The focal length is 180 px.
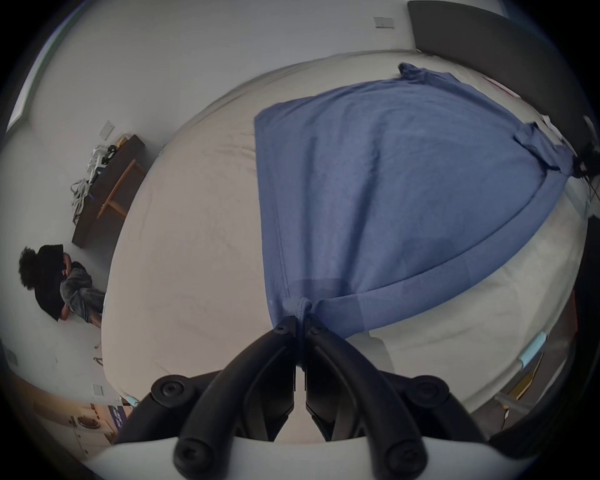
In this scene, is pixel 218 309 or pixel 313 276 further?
pixel 218 309

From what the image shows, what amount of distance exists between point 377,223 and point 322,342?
0.411ft

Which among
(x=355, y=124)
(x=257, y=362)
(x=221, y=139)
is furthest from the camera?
(x=221, y=139)

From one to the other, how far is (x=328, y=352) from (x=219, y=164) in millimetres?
382

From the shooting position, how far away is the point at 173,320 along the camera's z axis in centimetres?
19.8

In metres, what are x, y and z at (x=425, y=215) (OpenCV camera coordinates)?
(0.124, -0.025, 0.146)

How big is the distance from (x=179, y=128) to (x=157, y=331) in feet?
4.463

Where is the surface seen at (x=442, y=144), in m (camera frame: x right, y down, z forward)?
(0.194, -0.131, 0.168)

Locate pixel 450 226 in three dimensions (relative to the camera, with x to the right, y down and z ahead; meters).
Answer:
(0.146, -0.014, 0.132)

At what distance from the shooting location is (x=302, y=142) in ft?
0.842

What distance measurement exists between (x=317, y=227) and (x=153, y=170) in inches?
36.08

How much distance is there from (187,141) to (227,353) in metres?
0.788

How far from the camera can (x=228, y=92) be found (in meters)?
0.850

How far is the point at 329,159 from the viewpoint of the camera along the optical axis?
22.0 cm

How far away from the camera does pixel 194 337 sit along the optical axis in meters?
0.176

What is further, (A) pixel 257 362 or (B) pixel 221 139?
(B) pixel 221 139

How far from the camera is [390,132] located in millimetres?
205

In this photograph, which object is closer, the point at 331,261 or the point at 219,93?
the point at 331,261

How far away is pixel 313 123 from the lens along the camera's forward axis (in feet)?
0.897

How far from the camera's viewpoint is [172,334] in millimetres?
188

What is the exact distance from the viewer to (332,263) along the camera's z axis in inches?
6.22

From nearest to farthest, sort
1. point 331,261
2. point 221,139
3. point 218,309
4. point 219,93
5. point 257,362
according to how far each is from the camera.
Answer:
1. point 257,362
2. point 331,261
3. point 218,309
4. point 221,139
5. point 219,93

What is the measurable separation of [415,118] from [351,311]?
305 millimetres
